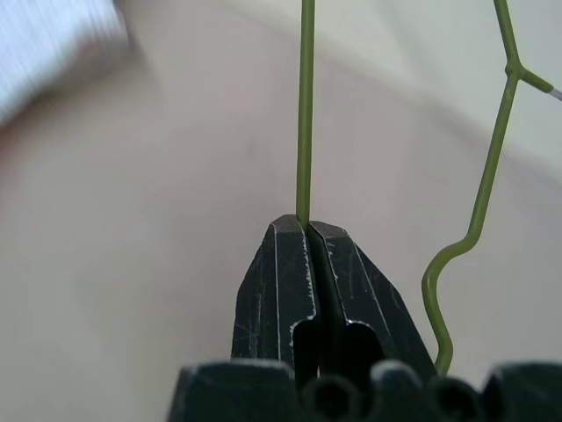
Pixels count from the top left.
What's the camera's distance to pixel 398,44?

It's about 20.4 cm away.

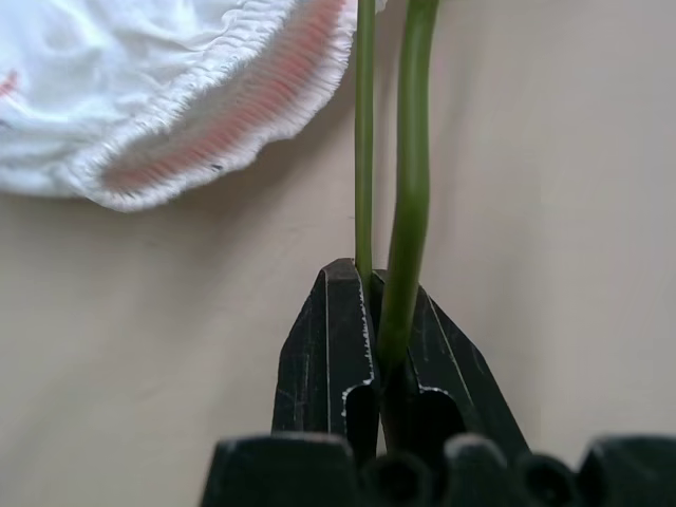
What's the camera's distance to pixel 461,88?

It's about 13.3 cm away.

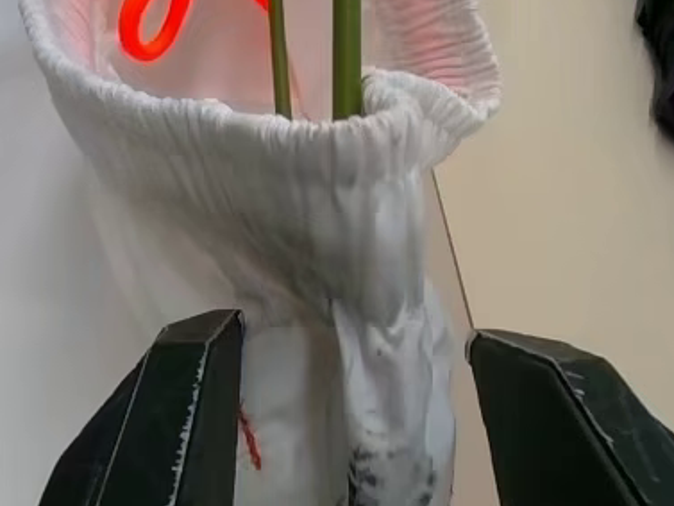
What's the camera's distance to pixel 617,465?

It's about 6.5 cm away.

